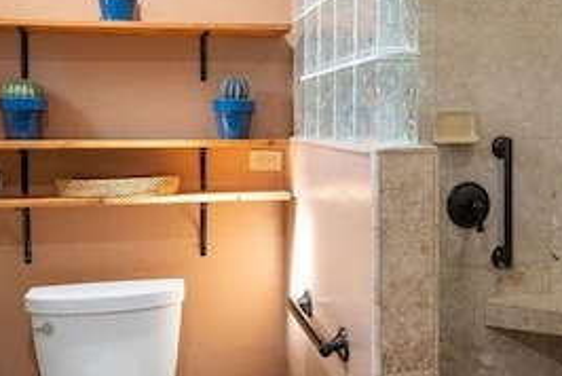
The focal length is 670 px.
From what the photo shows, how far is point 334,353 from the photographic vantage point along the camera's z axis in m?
1.73

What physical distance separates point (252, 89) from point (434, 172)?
1201mm

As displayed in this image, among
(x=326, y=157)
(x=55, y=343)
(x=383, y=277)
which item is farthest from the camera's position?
(x=55, y=343)

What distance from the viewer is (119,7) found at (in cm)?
222

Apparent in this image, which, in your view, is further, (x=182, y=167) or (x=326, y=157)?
(x=182, y=167)

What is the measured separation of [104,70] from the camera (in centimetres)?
240

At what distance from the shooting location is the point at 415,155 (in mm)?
1391

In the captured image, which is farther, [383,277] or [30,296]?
[30,296]

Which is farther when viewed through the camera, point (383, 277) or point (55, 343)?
point (55, 343)

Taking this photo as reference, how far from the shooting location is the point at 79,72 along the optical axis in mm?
2386

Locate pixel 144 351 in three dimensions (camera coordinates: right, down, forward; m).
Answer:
(-0.41, 0.50, 2.20)

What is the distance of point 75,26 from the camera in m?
2.17

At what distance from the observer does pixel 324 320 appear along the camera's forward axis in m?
1.89

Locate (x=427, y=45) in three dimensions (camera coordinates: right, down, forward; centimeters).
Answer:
(55, -53, 242)

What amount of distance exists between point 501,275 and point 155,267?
1.27 metres

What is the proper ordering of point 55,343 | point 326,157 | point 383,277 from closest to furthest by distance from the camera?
point 383,277
point 326,157
point 55,343

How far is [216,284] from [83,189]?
0.59 m

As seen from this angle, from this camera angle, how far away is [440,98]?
2439 mm

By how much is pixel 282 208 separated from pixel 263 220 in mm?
83

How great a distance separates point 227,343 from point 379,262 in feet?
4.09

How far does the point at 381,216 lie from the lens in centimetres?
139

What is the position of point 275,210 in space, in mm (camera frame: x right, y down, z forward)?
(-12, 76, 2499)

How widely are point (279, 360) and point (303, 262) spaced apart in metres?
0.54
